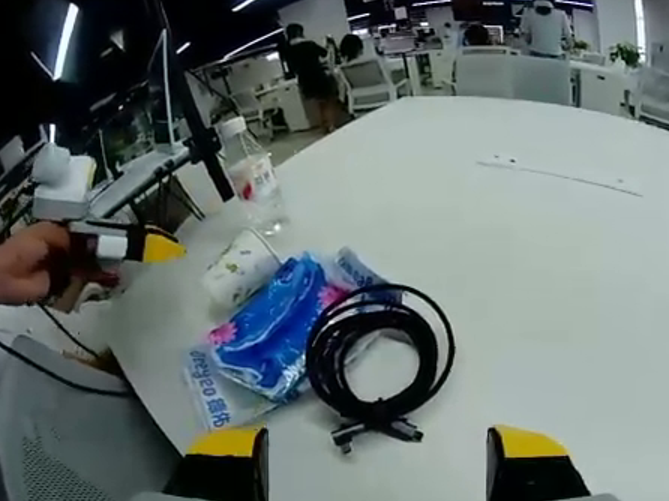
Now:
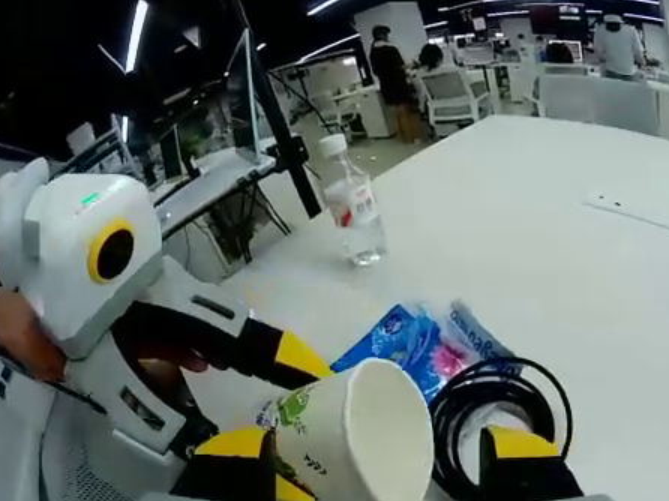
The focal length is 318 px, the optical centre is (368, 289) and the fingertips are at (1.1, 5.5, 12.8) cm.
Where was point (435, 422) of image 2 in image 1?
[318, 348]
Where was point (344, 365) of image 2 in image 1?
[244, 315]
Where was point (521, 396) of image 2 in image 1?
[403, 321]
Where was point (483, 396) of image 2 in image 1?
[368, 325]
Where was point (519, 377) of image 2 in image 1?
[401, 304]
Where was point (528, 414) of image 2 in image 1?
[412, 338]
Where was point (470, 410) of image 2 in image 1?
[354, 338]
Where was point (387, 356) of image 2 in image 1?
[280, 301]
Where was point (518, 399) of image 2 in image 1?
[401, 325]
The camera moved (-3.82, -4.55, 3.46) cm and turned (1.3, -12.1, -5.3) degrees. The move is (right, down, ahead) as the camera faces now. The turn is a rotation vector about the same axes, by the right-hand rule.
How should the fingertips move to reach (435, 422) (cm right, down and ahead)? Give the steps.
Match in image 1: (318, 348)
Lens distortion: too large to triangulate
Estimated depth: about 21.5 cm
Right of the camera: about 4.9 cm
Down from the camera: about 9.7 cm
Offset = (right, down, depth) - fingertips = (4.9, 9.7, 21.5) - (1.1, 5.5, 12.8) = (3.8, 4.2, 8.7) cm
Between the fingers? no
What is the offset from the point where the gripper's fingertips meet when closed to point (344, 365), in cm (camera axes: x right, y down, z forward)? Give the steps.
Match in image 1: (244, 315)
Lens distortion: small
Corrected for the turn = (244, 315) rotated by (-1.3, 12.1, 5.3) degrees = (314, 313)
Shift in y = 313 - 365 = -52 px
Pixels from centre = 313 - 289 = 24 px
Depth = (focal length * move down - pixels from centre * move ahead) / shift = (318 * (-4.55) - 24 * 3.46) / (-52) = (-1446.9 - 83.04) / (-52) = -1529.94 / (-52) = 29.4 cm
Right of the camera = (x - centre x) * depth / focal length = (344 - 368) * 29.4 / 318 = -2.2 cm
Down from the camera = (y - centre y) * depth / focal length = (365 - 289) * 29.4 / 318 = 7.0 cm
Offset = (right, down, depth) - fingertips = (-2.2, 7.0, 29.4) - (1.1, 5.5, 12.8) = (-3.3, 1.5, 16.6) cm
Between the fingers? no
